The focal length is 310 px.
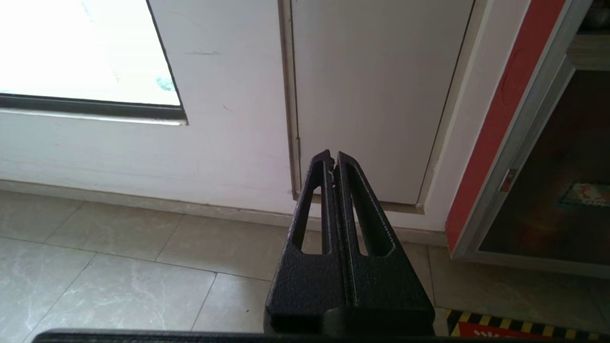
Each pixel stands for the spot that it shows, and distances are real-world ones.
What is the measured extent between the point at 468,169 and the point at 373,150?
33.4 centimetres

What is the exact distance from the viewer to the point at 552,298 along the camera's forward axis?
1.181m

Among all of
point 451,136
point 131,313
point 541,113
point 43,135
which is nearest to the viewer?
point 541,113

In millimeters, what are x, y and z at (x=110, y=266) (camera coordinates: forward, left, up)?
(1395, 876, -418)

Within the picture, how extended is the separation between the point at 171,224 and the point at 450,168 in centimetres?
130.0

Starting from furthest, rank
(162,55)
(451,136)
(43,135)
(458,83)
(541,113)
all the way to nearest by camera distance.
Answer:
(43,135) → (162,55) → (451,136) → (458,83) → (541,113)

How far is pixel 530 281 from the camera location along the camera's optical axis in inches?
48.46

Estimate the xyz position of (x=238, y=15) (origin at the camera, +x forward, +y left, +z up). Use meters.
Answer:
(0.913, 0.195, 0.464)

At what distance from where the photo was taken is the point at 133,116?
1.281m

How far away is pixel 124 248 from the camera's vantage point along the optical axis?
145.9cm

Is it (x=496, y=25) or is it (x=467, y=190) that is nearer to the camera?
(x=496, y=25)

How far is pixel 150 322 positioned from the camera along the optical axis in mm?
1197

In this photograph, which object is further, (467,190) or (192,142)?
(192,142)

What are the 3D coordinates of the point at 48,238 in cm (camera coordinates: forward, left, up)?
(153.0, 126.5, -32.5)

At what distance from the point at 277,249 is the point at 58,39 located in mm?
1187

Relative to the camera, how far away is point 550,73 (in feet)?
2.261

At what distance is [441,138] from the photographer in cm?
108.5

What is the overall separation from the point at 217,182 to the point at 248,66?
1.949ft

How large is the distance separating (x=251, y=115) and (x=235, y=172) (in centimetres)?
31.1

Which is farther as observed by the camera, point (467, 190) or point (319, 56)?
point (467, 190)

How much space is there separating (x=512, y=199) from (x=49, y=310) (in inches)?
69.15

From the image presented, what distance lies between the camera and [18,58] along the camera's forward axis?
49.98 inches

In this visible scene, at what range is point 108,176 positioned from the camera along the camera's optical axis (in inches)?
61.07
